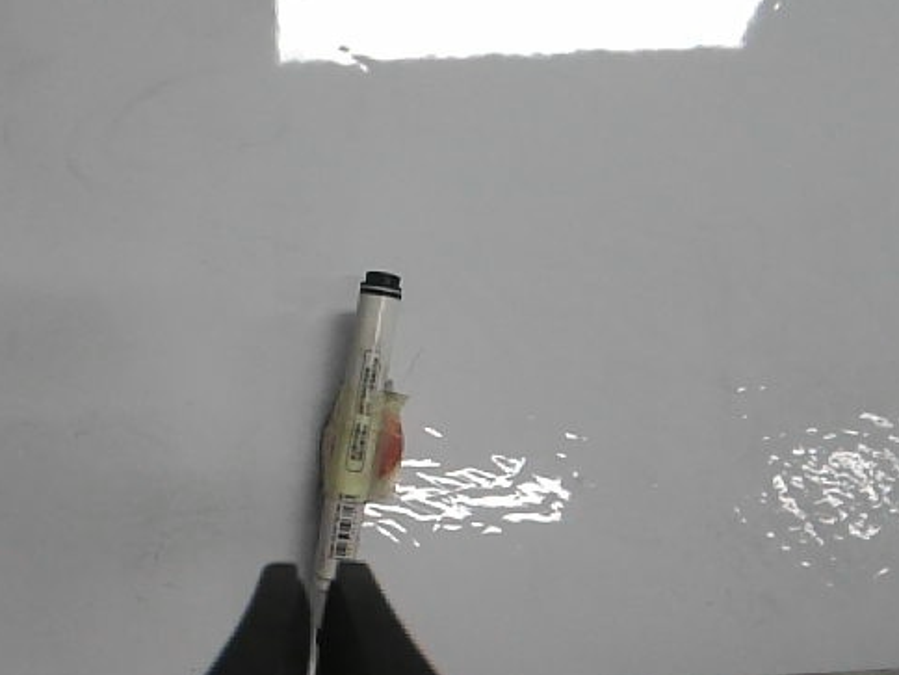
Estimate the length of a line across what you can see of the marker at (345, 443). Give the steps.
Physical span ≈ 2.1 cm
Edge pixels: (323, 441), (377, 448)
Apparent span = √((377 − 323)² + (448 − 441)²) = 54 px
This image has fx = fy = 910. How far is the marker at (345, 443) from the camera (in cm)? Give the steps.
Depth = focal length × physical span ÷ apparent span = 910 × 2.1 ÷ 54 = 35.4 cm
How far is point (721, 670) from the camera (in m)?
0.359
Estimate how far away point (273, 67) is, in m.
0.352
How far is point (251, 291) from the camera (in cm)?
34.7
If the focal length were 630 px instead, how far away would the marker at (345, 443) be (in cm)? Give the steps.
Depth = focal length × physical span ÷ apparent span = 630 × 2.1 ÷ 54 = 24.5 cm
